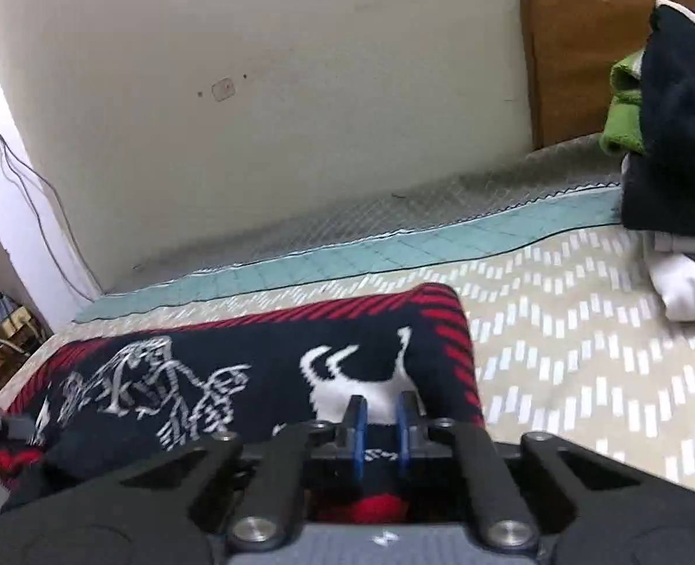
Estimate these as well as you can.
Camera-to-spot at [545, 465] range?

7.3 cm

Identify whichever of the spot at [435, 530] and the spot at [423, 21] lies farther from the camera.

the spot at [423, 21]

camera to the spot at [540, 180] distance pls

31.7 cm

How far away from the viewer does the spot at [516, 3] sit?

25.9 cm

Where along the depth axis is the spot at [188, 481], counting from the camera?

7.2 cm

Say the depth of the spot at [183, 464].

8.0 cm

